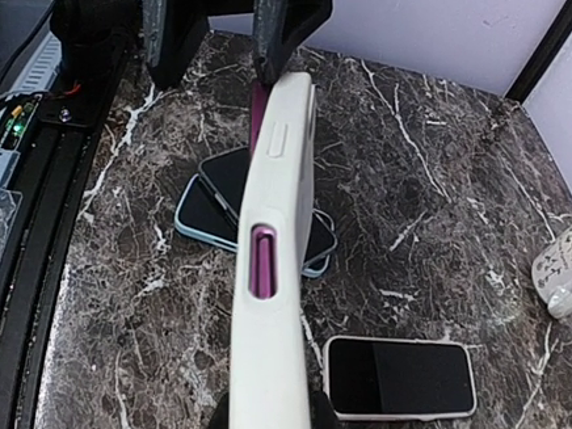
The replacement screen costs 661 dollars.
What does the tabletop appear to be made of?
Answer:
It looks like dark marble or a marble-patterned material with pale veins.
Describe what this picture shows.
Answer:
A robot gripper is at a long white object with a purple part inside, above a dark marbled surface with several phones lying on it.
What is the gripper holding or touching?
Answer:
A white case-like object with a purple part
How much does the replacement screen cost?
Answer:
661 dollars
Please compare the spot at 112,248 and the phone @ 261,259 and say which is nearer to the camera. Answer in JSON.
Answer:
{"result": "phone @ 261,259"}
